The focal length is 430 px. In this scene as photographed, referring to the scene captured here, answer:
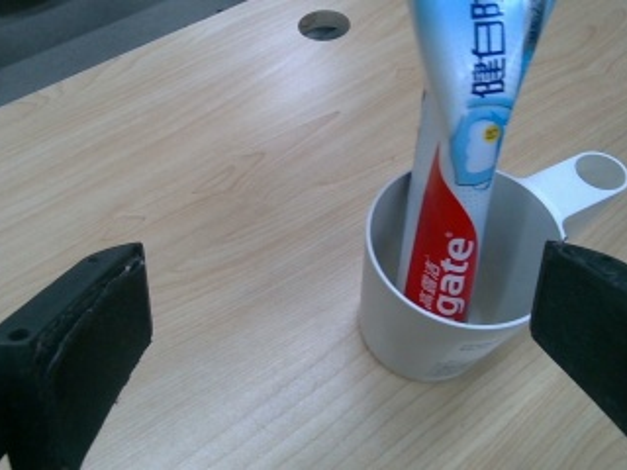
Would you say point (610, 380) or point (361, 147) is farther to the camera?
point (361, 147)

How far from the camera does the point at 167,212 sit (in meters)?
0.292

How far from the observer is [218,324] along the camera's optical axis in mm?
249

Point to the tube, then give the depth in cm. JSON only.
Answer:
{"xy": [455, 185], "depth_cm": 14.3}

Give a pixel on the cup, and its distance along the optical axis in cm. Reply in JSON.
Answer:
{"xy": [437, 324], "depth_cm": 16.1}

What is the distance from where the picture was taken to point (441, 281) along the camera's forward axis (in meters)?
0.169

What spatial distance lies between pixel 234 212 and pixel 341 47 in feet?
0.653

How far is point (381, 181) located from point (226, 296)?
135 mm

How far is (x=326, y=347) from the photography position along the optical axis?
24.2 cm

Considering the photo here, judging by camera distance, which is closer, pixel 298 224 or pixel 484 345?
pixel 484 345

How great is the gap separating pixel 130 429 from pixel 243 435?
2.40 inches

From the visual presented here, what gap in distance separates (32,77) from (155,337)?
145.1 cm

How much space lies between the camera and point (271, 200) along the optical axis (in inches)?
11.67

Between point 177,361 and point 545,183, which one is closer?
point 545,183

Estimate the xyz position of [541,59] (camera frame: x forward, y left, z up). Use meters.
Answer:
(0.373, -0.197, 0.151)

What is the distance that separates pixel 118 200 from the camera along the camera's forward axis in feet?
0.979

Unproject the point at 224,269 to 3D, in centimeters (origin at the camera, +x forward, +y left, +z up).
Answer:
(26.8, 5.7, -2.2)

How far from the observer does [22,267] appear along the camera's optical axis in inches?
10.65

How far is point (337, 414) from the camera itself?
0.224 m
